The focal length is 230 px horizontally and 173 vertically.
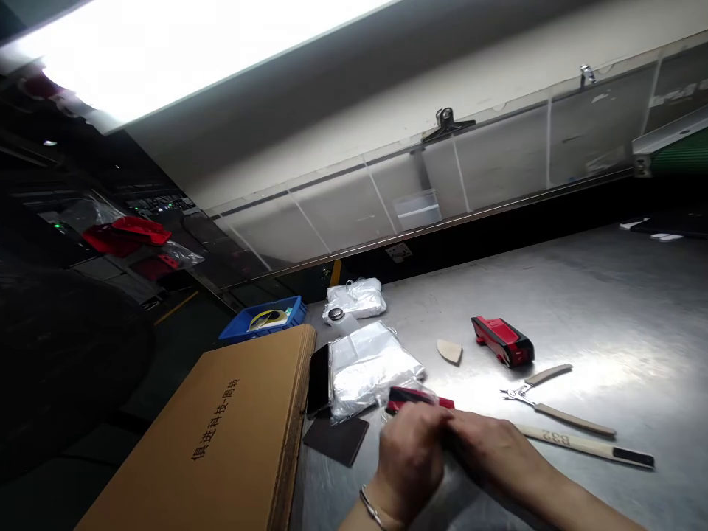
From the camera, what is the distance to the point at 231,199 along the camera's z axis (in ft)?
2.093

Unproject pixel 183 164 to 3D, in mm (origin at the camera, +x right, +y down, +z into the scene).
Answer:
(-446, -350, 620)

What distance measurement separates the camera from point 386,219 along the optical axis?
2.226ft

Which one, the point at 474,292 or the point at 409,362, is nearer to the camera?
the point at 409,362

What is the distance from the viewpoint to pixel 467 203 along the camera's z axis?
65.7 centimetres

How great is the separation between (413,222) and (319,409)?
628mm

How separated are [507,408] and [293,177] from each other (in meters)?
0.745

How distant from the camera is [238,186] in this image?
62.5 centimetres

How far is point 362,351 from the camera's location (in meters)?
0.509

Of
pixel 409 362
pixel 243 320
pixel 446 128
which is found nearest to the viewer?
pixel 409 362

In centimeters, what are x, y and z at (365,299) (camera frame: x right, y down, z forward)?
(3.4, 13.0, 66.3)

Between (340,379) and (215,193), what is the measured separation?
68.1cm

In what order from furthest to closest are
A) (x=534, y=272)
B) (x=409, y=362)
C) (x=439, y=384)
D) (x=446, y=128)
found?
(x=534, y=272), (x=446, y=128), (x=409, y=362), (x=439, y=384)

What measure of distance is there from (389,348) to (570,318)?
0.373 metres

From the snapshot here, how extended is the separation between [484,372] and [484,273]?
382 millimetres

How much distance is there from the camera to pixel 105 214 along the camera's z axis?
592mm

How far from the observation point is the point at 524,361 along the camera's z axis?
1.276 feet

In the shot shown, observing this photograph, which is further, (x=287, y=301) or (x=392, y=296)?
(x=287, y=301)

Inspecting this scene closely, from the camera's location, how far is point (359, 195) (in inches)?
24.94

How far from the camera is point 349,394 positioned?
426 mm

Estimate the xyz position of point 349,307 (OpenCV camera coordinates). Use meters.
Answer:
(-0.014, 0.159, 0.660)

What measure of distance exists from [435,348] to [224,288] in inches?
28.17
